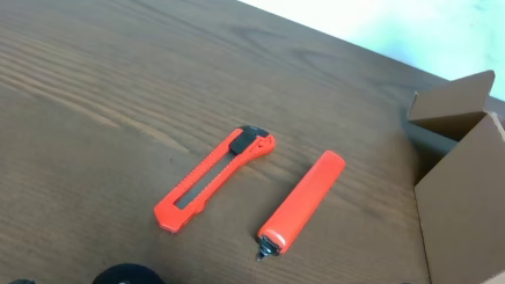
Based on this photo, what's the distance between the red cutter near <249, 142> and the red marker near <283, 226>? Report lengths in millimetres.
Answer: It's about 96 mm.
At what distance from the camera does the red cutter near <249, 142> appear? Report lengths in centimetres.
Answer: Somewhere near 32.6 cm.
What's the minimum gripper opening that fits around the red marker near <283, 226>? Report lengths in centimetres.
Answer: Looks like 2.1 cm.
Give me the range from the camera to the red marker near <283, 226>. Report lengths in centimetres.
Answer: The depth is 25.6 cm.
